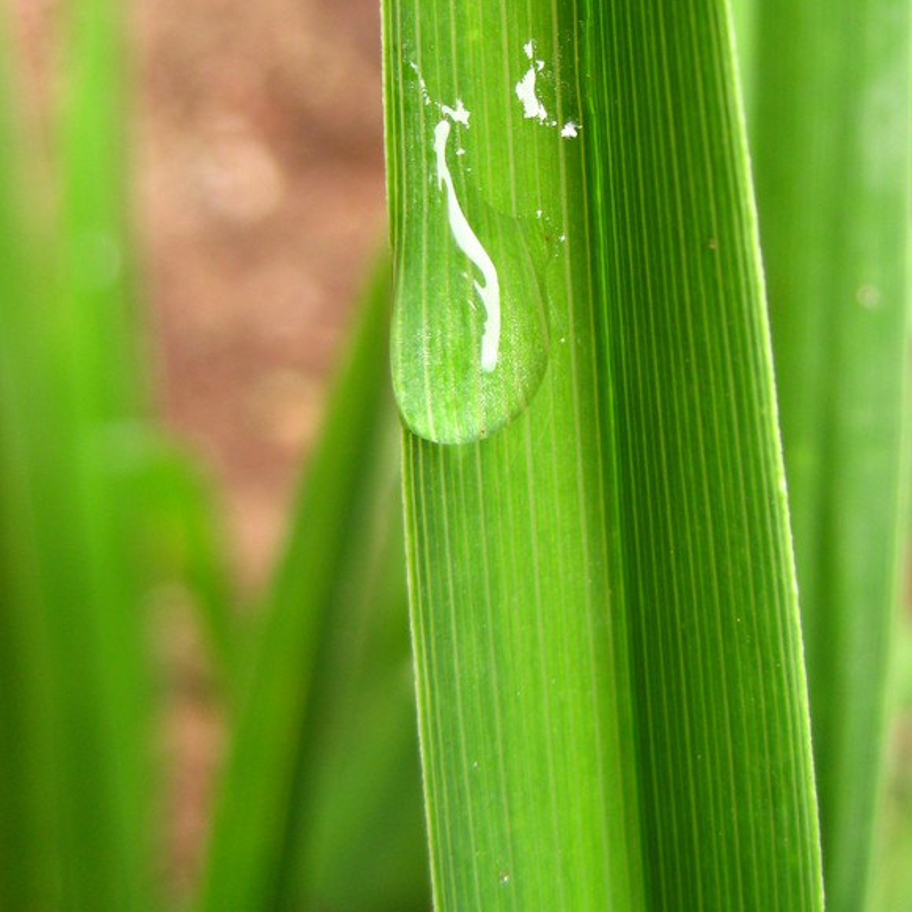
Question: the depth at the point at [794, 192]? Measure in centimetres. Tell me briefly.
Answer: Around 11.5 cm.

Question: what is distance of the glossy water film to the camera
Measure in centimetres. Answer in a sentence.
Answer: I'd say 9.6 cm.

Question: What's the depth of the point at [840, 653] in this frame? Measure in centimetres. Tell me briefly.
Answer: Close to 11.3 cm.

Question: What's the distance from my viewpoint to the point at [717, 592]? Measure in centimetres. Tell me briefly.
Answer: 9.6 cm.

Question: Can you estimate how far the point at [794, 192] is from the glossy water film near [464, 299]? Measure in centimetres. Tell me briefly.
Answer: Around 2.6 cm.

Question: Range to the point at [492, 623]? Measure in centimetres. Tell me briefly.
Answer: 9.6 cm or so.

